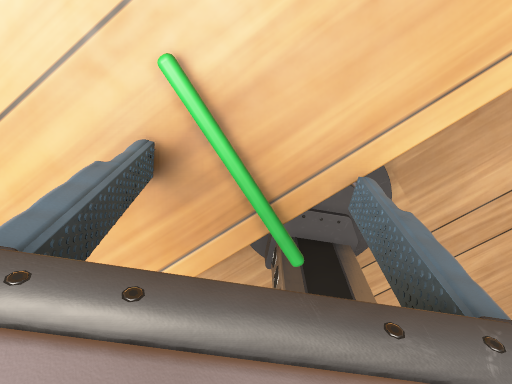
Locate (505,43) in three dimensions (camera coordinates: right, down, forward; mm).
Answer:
(136, -81, 176)

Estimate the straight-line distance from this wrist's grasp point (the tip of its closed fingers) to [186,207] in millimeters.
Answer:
52

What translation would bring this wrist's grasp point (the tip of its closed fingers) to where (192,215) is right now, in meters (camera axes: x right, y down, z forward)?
(-0.043, 0.026, 0.013)

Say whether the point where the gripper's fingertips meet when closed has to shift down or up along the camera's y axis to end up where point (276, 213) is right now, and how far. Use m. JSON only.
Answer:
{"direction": "down", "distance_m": 0.025}

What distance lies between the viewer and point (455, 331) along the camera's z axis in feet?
0.251

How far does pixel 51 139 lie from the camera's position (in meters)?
0.200

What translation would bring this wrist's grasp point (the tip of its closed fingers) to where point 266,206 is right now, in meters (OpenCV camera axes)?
(0.007, 0.019, 0.000)

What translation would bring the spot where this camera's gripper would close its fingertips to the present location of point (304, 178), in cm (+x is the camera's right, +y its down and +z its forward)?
(3.2, 0.1, 0.2)

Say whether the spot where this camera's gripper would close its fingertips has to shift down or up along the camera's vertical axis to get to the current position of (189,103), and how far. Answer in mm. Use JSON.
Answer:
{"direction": "up", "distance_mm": 39}

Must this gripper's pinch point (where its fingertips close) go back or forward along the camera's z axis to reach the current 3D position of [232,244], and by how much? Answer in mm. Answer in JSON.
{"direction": "forward", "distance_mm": 23}

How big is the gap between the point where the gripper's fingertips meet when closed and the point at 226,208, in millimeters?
31

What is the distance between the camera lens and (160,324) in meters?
0.064

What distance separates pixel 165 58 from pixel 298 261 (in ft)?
0.497

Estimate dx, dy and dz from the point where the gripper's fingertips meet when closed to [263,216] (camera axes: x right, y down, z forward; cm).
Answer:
(0.5, 2.6, 0.2)

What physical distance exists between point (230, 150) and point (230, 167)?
1.0cm

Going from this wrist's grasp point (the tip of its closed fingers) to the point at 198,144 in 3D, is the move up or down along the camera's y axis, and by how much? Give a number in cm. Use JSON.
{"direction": "up", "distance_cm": 1.9}

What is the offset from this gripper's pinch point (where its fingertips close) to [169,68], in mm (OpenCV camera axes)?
(-46, -56, -35)

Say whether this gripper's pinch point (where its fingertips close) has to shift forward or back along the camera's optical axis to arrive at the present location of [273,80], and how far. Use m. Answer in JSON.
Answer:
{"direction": "back", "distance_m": 0.023}

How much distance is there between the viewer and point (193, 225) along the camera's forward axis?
0.737 ft
